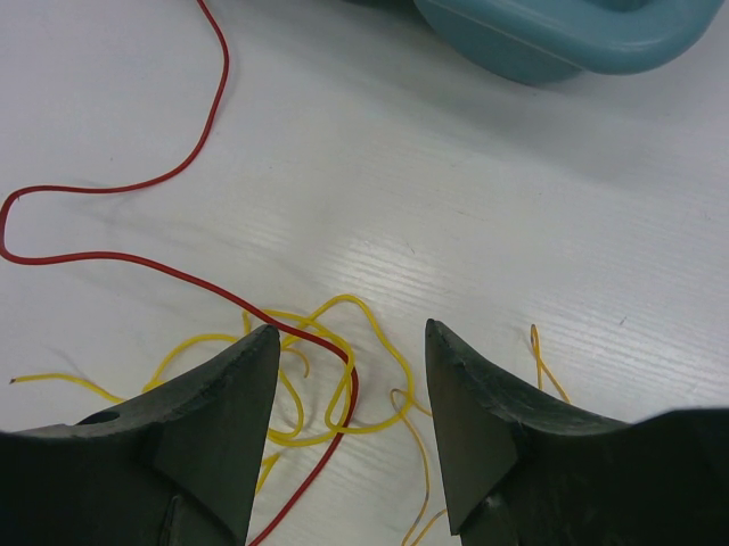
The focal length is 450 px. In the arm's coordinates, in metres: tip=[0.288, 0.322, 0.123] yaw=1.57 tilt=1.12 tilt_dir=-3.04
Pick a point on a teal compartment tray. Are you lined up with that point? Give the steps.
Teal compartment tray: pixel (532, 42)
Going straight down, the gripper lands at: (395, 352)
Gap right in the image ≈ 0.068 m
Gap up in the image ≈ 0.107 m
Image right, in the arm's axes = (cos(yaw), sin(yaw)) = (cos(1.57), sin(1.57)) = (0.001, 1.000)
Image up, in the arm's axes = (-sin(yaw), cos(yaw)) = (-1.000, 0.001)
Move = gap right × image right + gap up × image up = 0.068 × (0.001, 1.000) + 0.107 × (-1.000, 0.001) = (-0.107, 0.068) m
New position = tip + move = (0.288, 0.322) + (-0.107, 0.068) = (0.181, 0.390) m
Distance to move = √((-0.107)² + 0.068²) = 0.127 m
Lined up (within 0.02 m)? 0.127 ≥ 0.02, so no
